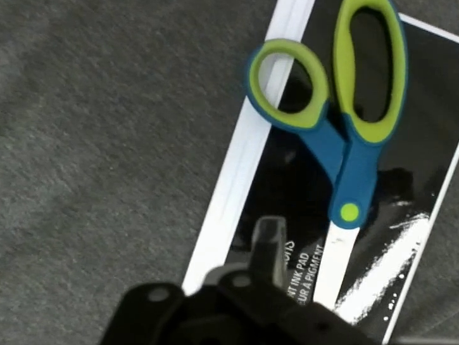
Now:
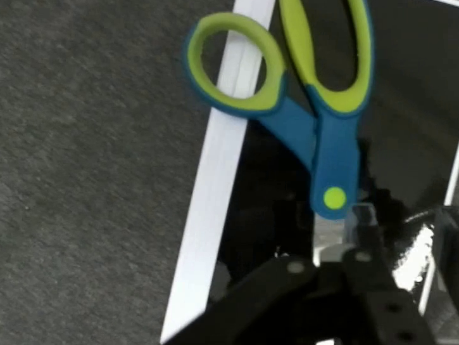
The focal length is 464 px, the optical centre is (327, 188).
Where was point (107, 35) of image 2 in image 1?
[200, 30]
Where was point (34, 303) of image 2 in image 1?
[104, 249]
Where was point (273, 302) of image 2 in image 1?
on the gripper
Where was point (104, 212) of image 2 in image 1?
[174, 181]
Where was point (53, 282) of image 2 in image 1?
[123, 234]
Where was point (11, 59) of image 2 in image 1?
[115, 39]
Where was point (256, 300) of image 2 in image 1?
on the gripper
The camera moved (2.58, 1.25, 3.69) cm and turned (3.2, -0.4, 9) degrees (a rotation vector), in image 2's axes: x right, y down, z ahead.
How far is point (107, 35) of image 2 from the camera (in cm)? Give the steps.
Same point in image 1: (200, 30)
Lens distortion: small
Corrected for the turn = (200, 30) rotated by (-3.2, 0.4, -9) degrees = (185, 80)
Disparity in x = 185 − 107 = 78 px
Pixels from centre = 185 − 327 = -142 px
Depth = (focal length × move right − pixels from centre × move ahead) ÷ disparity = (464 × 2.58 − (-142) × 3.69) ÷ 78 = (1197.12 − (-523.98)) ÷ 78 = 1721.1 ÷ 78 = 22.1 cm
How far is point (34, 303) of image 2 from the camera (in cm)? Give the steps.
Same point in image 1: (104, 249)
Lens distortion: small
Corrected for the turn = (104, 249) rotated by (-3.2, 0.4, -9) degrees = (120, 310)
Disparity in x = 120 − 34 = 86 px
Pixels from centre = 120 − 327 = -207 px
Depth = (focal length × move right − pixels from centre × move ahead) ÷ disparity = (464 × 2.58 − (-207) × 3.69) ÷ 86 = (1197.12 − (-763.83)) ÷ 86 = 1960.95 ÷ 86 = 22.8 cm
